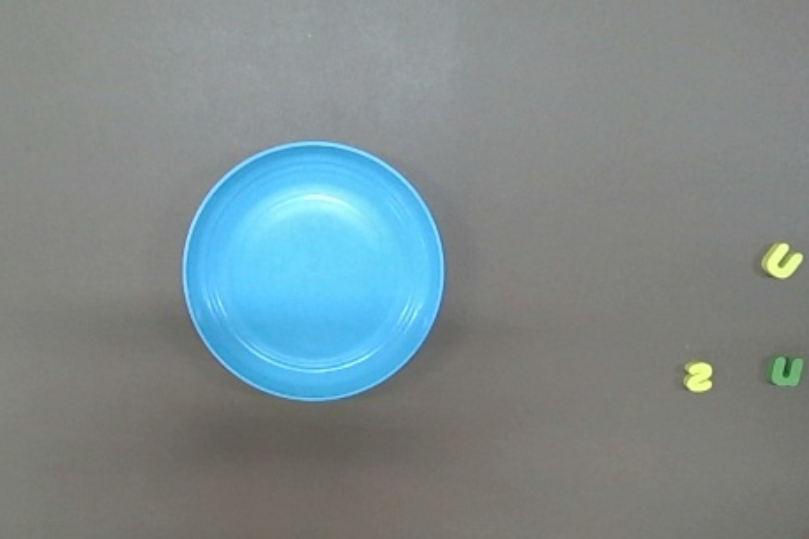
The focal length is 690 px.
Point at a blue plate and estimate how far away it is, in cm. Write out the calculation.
Position in the image: (311, 250)
Opposite edges: (184, 271), (444, 271)
Apparent size = 444 − 184 = 260 px
Physical size ≈ 19.6 cm
Distance = focal length × physical size ÷ apparent size = 690 × 19.6 ÷ 260 = 52.0 cm
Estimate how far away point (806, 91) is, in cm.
50.4
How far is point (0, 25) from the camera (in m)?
0.497
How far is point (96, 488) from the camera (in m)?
0.587
